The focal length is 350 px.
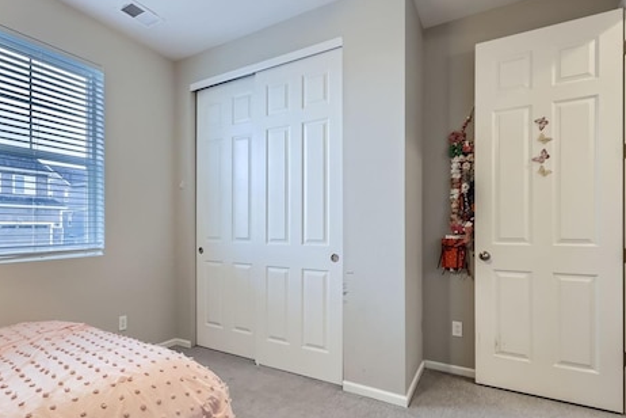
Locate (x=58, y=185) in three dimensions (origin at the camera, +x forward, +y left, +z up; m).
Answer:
(2.28, 1.80, 0.17)

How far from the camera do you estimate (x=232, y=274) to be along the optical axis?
297 centimetres

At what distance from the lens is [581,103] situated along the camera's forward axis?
2454 mm

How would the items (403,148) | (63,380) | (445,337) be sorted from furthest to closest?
(445,337)
(403,148)
(63,380)

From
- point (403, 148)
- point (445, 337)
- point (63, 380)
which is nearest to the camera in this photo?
point (63, 380)

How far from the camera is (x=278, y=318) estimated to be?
273cm

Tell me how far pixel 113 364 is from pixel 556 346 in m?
2.62

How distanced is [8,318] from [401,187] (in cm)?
259

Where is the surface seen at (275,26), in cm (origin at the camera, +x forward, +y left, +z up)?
(280, 31, 140)

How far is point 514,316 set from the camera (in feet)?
8.32

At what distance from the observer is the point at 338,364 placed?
8.10 ft

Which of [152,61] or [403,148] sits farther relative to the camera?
[152,61]

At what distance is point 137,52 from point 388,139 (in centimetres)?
223

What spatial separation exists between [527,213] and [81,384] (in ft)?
8.88

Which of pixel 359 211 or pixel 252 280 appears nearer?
pixel 359 211

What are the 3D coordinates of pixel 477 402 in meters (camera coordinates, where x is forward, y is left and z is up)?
(2.31, -1.03, -1.24)

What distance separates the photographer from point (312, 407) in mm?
2116

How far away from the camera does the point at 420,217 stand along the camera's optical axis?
2768 millimetres

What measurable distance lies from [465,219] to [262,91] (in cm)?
184

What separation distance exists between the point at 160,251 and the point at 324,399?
1.88 meters

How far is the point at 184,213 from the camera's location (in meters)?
3.20

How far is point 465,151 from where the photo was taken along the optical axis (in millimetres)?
2782

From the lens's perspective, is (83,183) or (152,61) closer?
(83,183)
